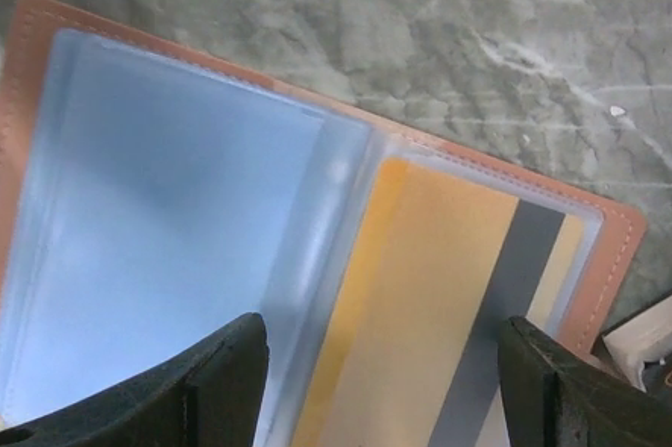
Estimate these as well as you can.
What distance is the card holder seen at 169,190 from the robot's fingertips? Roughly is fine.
6 cm
